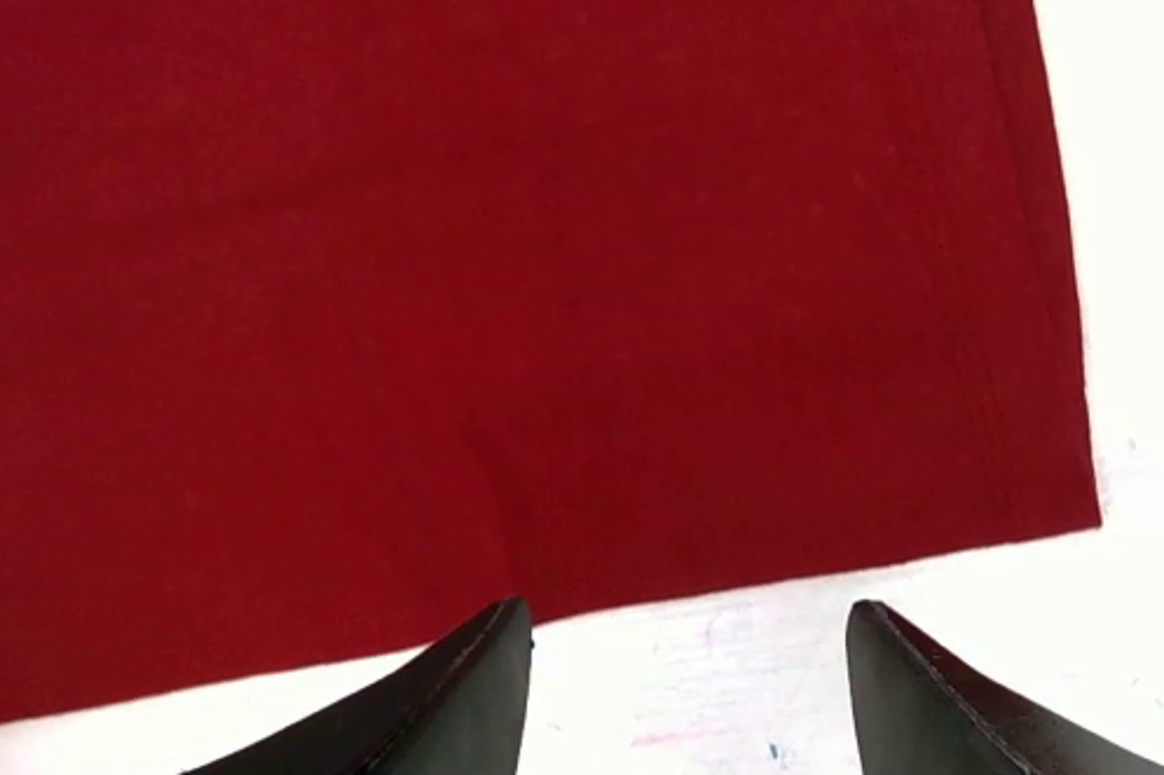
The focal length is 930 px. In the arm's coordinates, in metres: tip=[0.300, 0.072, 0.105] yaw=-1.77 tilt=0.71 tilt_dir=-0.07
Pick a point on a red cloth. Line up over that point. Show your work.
Red cloth: pixel (392, 284)
Going straight down, the gripper lands at: (731, 518)
Gap right in the picture ≈ -0.087 m
Gap up in the picture ≈ 0.060 m
Picture right, in the arm's axes = (cos(yaw), sin(yaw)) = (cos(-1.77), sin(-1.77)) = (-0.198, -0.980)
Picture up, in the arm's axes = (-sin(yaw), cos(yaw)) = (0.980, -0.198)
Move = gap right × picture right + gap up × picture up = -0.087 × (-0.198, -0.980) + 0.060 × (0.980, -0.198) = (0.076, 0.073) m
Target = tip + move = (0.300, 0.072) + (0.076, 0.073) = (0.376, 0.145) m
Length of the move = √(0.076² + 0.073²) = 0.105 m
Lined up before the move (within 0.02 m)? 0.105 ≥ 0.02, so no
